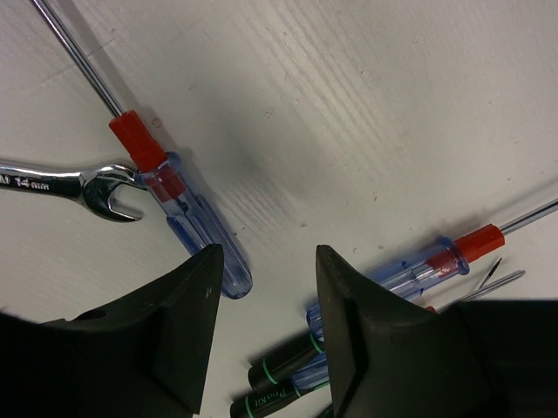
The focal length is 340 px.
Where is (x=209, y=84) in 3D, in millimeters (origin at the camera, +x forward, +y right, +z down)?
(139, -29, -53)

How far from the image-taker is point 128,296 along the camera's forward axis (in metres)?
0.09

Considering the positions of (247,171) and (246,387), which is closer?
(247,171)

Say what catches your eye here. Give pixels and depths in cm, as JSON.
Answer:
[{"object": "open-ended wrench", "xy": [78, 185], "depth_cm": 14.5}, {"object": "blue-handled screwdriver", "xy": [187, 226], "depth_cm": 15.4}]

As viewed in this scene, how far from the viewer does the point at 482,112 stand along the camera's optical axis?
17.1cm

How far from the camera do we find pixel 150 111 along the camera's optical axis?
0.14 meters

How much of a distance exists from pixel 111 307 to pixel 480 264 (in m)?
0.23

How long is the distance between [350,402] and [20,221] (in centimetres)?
15.5

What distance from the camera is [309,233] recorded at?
18.5 cm

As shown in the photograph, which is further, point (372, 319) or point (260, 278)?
point (260, 278)

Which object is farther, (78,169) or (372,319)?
(78,169)

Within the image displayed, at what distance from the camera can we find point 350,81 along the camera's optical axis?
15.0 centimetres

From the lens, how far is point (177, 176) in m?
0.14

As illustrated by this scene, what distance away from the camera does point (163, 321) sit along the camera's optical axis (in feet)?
0.25

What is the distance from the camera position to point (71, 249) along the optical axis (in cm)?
16.1

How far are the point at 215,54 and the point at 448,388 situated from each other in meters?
0.14

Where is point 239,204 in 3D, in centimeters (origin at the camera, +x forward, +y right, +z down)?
(16.8, -2.1, -0.5)

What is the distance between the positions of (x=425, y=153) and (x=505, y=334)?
0.523 feet
